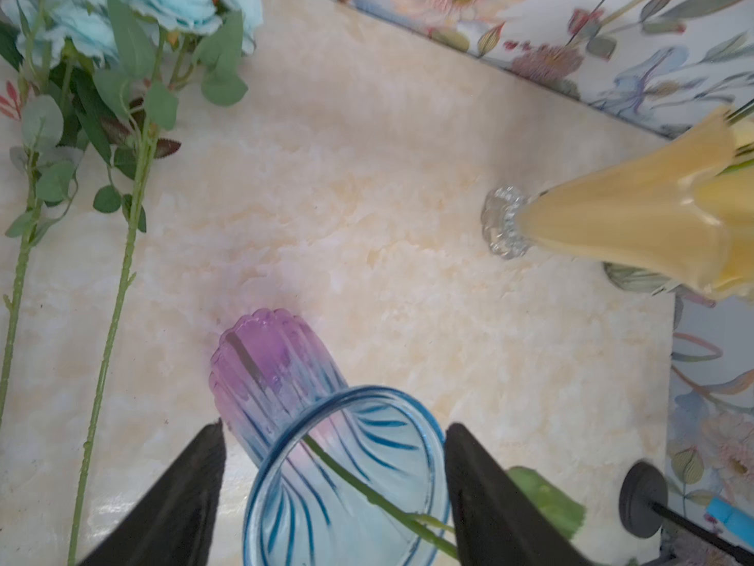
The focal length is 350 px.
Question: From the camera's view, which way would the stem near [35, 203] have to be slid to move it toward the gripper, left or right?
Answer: right

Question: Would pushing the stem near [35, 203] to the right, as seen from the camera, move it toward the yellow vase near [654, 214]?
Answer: yes

